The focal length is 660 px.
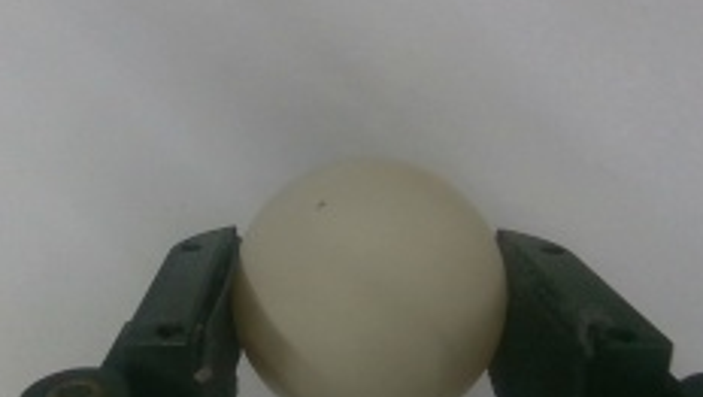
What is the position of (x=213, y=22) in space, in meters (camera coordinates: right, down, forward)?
(-0.041, -0.052, 0.196)

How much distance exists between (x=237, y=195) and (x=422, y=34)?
7.6 cm

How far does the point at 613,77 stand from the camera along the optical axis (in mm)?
213

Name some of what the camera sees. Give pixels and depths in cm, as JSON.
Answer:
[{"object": "cream-white ball", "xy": [371, 325], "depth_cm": 7.9}]

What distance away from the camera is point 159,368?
69 millimetres

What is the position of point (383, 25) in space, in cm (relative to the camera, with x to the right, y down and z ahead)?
(0.9, -5.2, 20.5)

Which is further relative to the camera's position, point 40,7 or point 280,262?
point 40,7

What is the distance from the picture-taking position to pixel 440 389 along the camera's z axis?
8.3cm

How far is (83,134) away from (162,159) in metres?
0.023

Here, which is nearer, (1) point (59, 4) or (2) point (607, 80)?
(1) point (59, 4)

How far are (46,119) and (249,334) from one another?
0.124 meters

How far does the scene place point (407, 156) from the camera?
0.195m

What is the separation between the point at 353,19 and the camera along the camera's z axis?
0.204 m

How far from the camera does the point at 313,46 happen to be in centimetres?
20.0

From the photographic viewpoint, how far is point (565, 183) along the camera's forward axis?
20.1 centimetres

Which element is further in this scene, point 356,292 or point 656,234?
point 656,234

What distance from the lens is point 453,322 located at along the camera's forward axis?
0.082 meters

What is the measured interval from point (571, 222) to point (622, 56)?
0.058 metres
